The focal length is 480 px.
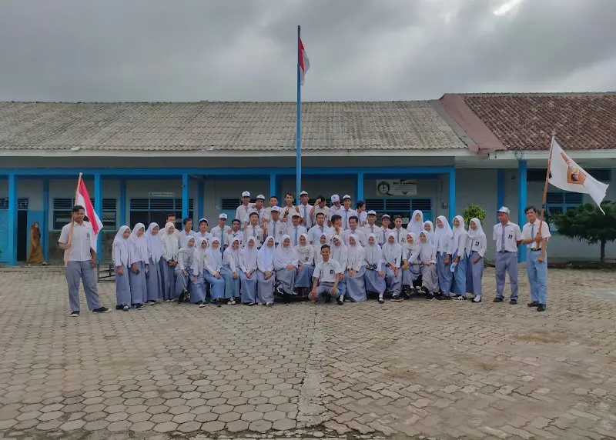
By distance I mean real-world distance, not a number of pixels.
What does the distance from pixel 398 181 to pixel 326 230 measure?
6.27 m

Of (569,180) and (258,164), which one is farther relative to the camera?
(258,164)

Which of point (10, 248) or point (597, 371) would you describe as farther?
point (10, 248)

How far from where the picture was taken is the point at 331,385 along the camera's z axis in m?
4.11

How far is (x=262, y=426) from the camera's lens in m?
3.36

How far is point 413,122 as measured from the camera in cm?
1510

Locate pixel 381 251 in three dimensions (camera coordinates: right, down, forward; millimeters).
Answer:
(1344, 570, 8711)

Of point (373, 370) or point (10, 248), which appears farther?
point (10, 248)

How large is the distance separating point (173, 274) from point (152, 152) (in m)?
5.44

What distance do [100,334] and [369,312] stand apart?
12.5 ft

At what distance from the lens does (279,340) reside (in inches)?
223

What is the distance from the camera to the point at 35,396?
154 inches

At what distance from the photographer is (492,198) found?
15000 millimetres

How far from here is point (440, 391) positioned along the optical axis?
3.99 metres

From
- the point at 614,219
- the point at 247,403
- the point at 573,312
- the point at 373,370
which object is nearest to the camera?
the point at 247,403

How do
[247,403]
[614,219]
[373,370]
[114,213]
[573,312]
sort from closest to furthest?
[247,403] < [373,370] < [573,312] < [614,219] < [114,213]

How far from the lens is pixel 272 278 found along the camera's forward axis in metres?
8.24

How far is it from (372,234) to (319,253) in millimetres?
1227

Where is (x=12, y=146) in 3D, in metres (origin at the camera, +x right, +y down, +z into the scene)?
(-8.16, -2.03, 13.18)

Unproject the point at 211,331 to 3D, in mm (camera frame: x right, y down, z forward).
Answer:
(-1248, 1437, 6156)

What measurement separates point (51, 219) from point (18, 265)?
1.81 metres

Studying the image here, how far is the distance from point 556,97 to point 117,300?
53.2 feet

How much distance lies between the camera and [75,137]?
45.7 feet
